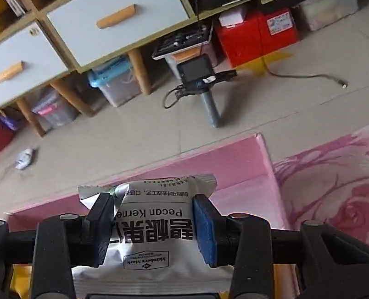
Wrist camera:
> Compare the depth of the silver-white pecan kernel packet at (153, 235) and pixel (140, 162). Which is farther?
1. the silver-white pecan kernel packet at (153, 235)
2. pixel (140, 162)
2
> Depth to pixel (67, 107), please.
1. 45 inches
2. 238 inches
3. 79 inches
4. 137 inches
1
> Between the silver-white pecan kernel packet at (153, 235) and pixel (165, 49), how far is it?
1. 21 inches
2. 36 inches
2
